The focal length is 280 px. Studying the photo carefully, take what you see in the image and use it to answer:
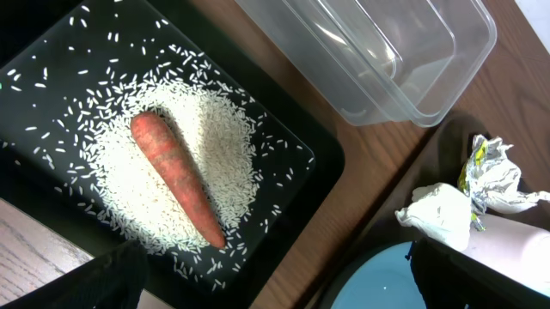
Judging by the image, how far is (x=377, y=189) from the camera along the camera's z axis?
12.40 inches

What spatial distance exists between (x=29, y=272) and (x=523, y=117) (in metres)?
0.60

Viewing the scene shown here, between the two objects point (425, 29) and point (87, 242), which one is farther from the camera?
point (425, 29)

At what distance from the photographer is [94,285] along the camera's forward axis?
2.74 inches

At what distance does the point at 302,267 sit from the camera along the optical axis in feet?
0.92

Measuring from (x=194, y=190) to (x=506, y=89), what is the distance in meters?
0.45

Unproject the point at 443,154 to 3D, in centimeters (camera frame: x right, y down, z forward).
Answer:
(20.6, -0.1, 34.4)

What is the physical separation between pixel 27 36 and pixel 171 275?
0.723 feet

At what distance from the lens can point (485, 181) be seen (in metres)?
0.33

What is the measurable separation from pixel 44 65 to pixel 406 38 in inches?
13.49

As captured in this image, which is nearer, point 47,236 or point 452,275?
point 452,275

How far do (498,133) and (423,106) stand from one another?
23.5 centimetres

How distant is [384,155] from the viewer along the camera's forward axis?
1.051ft

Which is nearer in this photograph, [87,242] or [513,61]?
[87,242]

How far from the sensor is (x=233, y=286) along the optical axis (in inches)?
9.86

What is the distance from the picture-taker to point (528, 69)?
41.0 centimetres

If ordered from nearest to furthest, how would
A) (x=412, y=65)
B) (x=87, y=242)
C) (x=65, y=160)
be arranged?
1. (x=87, y=242)
2. (x=65, y=160)
3. (x=412, y=65)

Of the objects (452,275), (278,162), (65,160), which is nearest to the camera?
(452,275)

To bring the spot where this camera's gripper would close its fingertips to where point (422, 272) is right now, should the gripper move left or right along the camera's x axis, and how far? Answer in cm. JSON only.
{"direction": "right", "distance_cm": 4.8}

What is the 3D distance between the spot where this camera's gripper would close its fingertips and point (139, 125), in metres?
0.17

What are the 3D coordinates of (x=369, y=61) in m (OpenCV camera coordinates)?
(0.069, -0.070, 0.208)

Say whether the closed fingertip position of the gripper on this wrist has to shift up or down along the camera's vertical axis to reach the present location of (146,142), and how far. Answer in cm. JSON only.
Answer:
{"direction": "up", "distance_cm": 4.3}

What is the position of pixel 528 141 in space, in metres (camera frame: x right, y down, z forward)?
(0.368, -0.020, 0.403)

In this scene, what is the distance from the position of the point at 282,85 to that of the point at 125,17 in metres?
0.15

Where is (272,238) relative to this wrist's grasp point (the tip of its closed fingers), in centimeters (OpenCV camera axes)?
(-0.3, 4.4, 16.7)

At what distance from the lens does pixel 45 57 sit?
0.22 m

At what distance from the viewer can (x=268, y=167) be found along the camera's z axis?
0.27m
